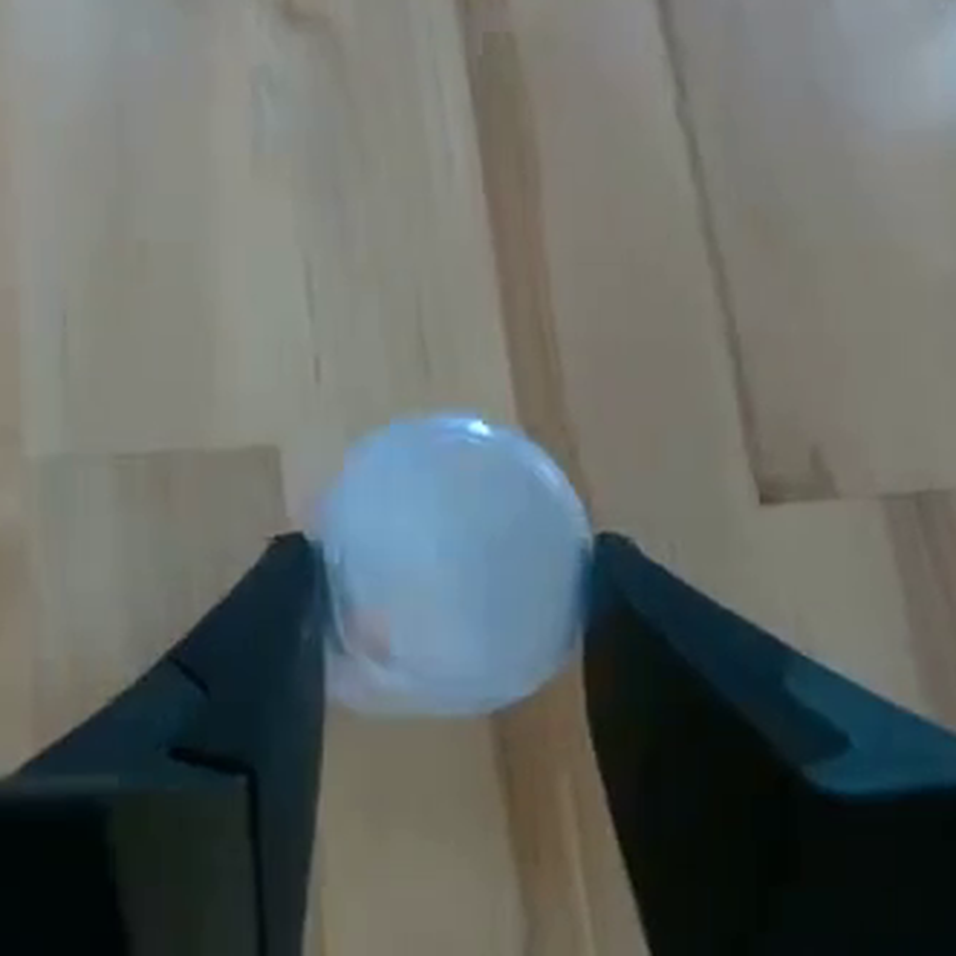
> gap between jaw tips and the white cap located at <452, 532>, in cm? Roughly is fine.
1
